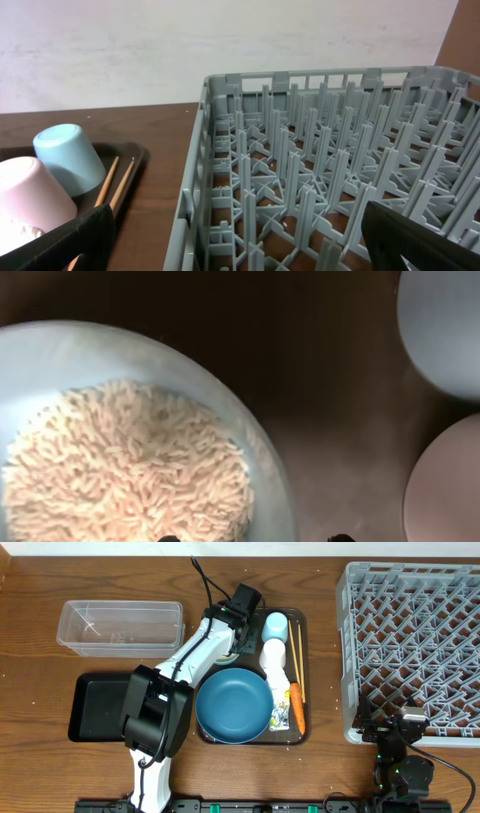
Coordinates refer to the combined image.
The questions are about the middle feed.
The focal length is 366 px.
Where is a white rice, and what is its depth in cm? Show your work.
Pixel: (124, 486)
Endpoints: (2, 495), (254, 498)
Apparent span = sqrt((254 - 2)^2 + (498 - 495)^2) = 252 px
Physical span: about 9.4 cm
Distance from the camera = focal length * physical span / apparent span = 366 * 9.4 / 252 = 13.7 cm
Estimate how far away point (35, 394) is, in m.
0.125
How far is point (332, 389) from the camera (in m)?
0.138
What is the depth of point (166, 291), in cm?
13.3
